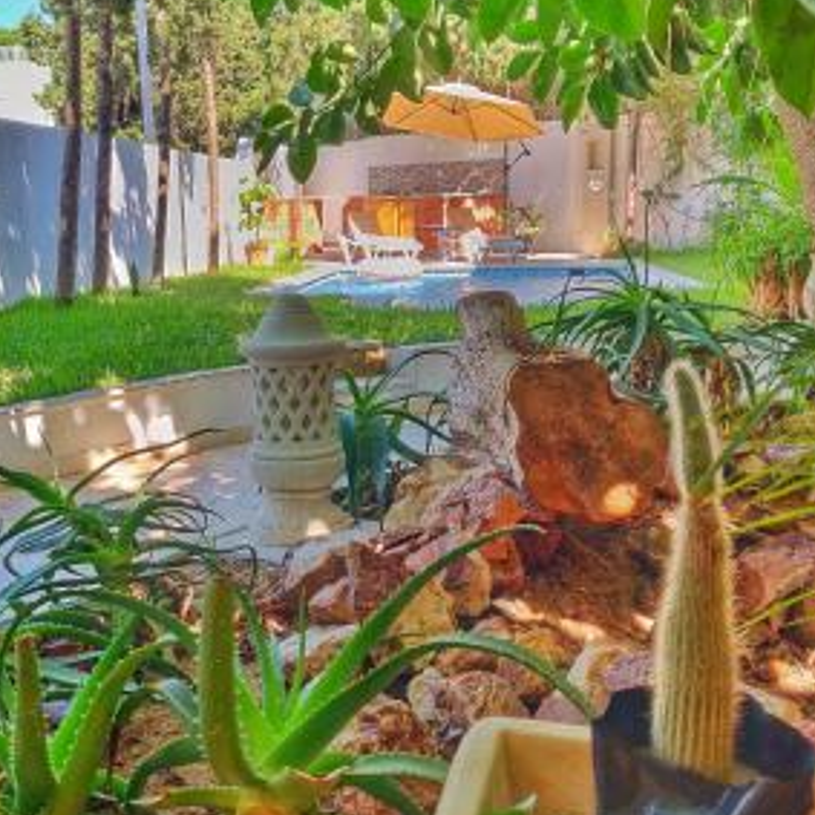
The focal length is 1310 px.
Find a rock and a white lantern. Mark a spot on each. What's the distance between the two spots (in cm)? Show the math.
Rock: pixel (551, 419), depth ~ 254.2 cm
White lantern: pixel (295, 421), depth ~ 360.2 cm
Gap in the image plane ~ 45.9 cm
Depth gap = 360.2 - 254.2 = 106.0 cm
Total distance = sqrt(gap in the image plane**2 + depth gap**2) = sqrt(45.9**2 + 106.0**2) = 115.5 cm
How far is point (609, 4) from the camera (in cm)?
199.3
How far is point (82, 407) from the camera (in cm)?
608.8
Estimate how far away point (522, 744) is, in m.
1.654
